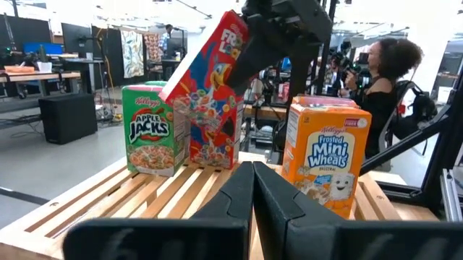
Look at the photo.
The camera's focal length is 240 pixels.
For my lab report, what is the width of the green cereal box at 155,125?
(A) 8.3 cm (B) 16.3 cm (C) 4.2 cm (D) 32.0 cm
(A)
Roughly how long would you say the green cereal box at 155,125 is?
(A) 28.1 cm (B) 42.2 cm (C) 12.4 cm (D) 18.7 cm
(C)
